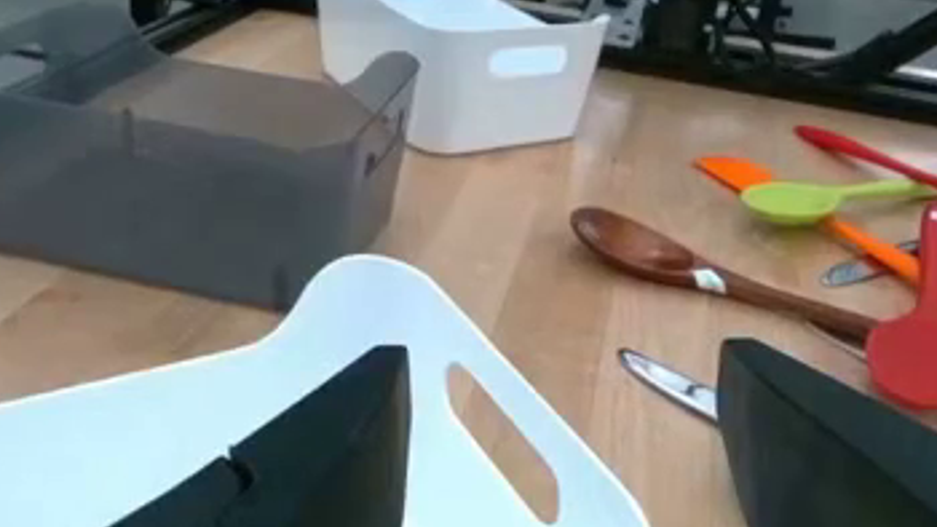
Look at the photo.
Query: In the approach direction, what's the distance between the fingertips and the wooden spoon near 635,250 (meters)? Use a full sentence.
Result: To be level with the wooden spoon near 635,250, the gripper must still advance 0.30 meters.
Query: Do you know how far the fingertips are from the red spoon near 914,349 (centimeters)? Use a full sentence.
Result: The red spoon near 914,349 sits 31 centimeters from the gripper's fingertips.
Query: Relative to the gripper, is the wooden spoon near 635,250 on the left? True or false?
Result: false
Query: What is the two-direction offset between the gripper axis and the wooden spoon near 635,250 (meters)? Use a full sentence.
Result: In the gripper frame, pointing the fingers straight at the wooden spoon near 635,250 calls for a shift of 0.07 meters to the right and 0.11 meters down.
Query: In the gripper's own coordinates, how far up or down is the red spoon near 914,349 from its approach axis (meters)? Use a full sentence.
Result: The up/down offset of the red spoon near 914,349 from the tool axis, in gripper coordinates, is 0.12 meters down.
